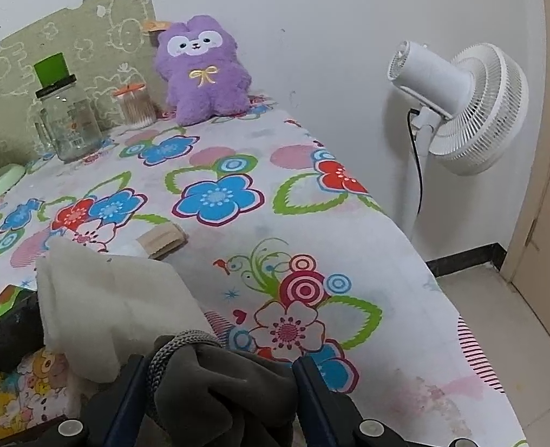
Input: How far off is the spot at pixel column 438, row 161 from the grey cloth seen at column 223, row 395 in inches?
Output: 26
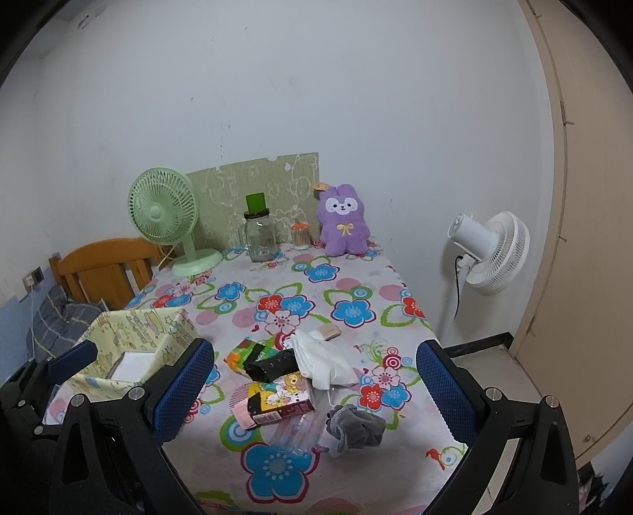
Input: How far off is the grey scrunchie seen at column 355, row 427 from the white cloth seen at column 319, row 356 in inches?
Output: 4
